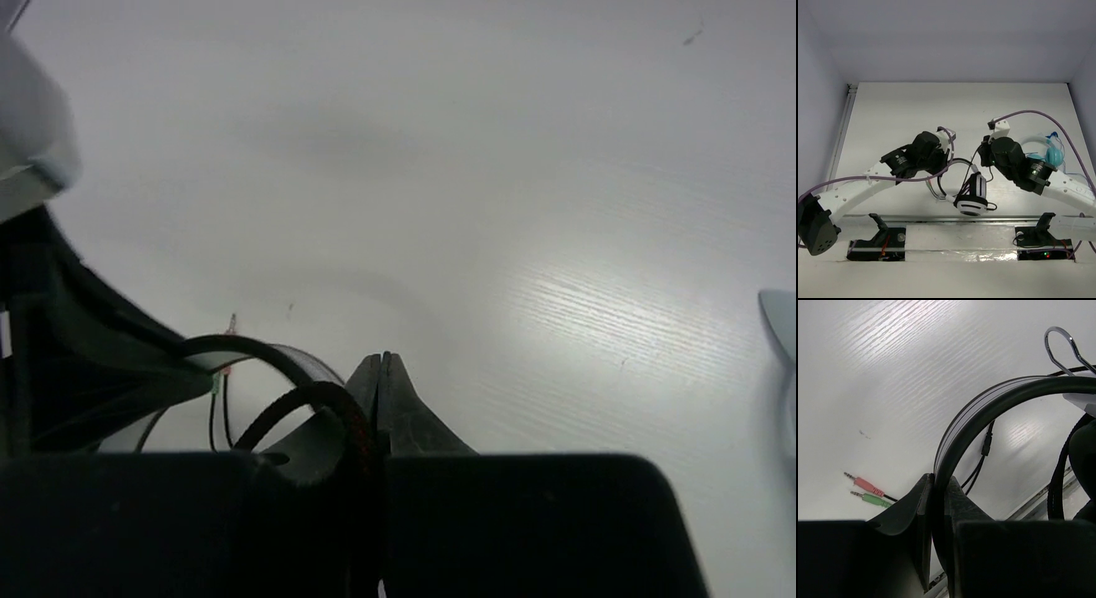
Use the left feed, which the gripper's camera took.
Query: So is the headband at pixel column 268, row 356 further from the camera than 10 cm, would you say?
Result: yes
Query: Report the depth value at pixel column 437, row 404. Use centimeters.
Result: approximately 35.3 cm
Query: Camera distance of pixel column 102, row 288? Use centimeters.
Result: approximately 18.3 cm
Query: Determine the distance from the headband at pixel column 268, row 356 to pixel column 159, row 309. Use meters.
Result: approximately 0.252 m
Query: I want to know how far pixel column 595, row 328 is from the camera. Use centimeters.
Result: approximately 34.8 cm
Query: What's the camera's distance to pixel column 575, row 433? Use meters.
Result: approximately 0.334 m
